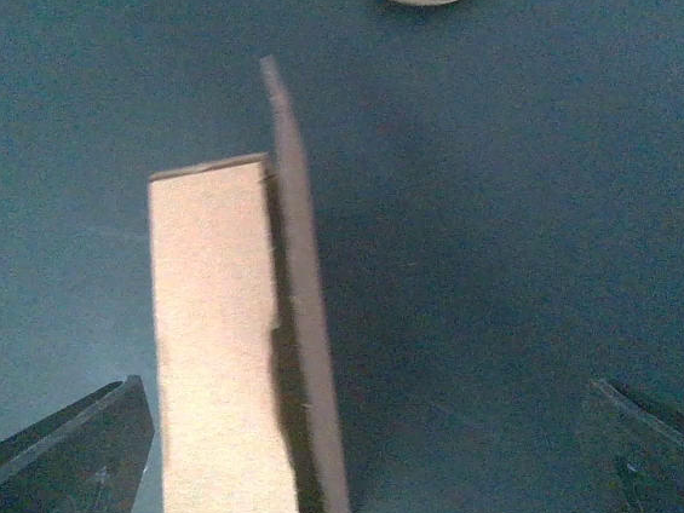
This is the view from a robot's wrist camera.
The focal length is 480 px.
### How far forward along the approach axis does the paper box @ (218, 347) sit relative to the gripper's fingertips? Round it.
0.07 meters

### In the left-right direction, how far is the paper box @ (218, 347) from the fingers? Round it.
left 0.05 meters

